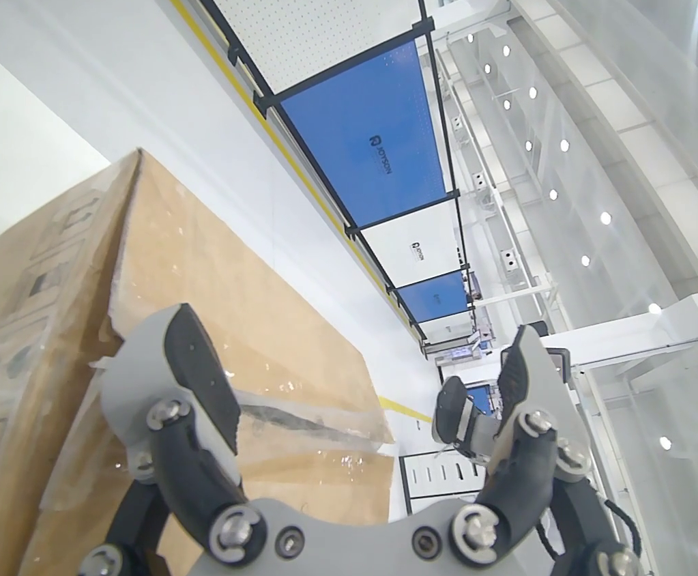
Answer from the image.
Question: the point at column 106, row 147 further from lens than the point at column 145, row 112
Format: JSON
Answer: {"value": false}

Question: Depth of the point at column 228, row 490 from the viewer? I need it in inches. Format: JSON
Answer: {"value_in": 2.6}

Question: How much distance separates the camera from the point at column 432, row 310? I need it in inches. Format: JSON
Answer: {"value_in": 186.3}

Question: Of the two, the point at column 215, row 262 and the point at column 466, row 509, which is closest to the camera? Format: JSON
Answer: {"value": "point at column 466, row 509"}

Question: At what distance from the camera does the point at column 419, row 191 appear? I need it in inches. Format: JSON
Answer: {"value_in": 115.6}

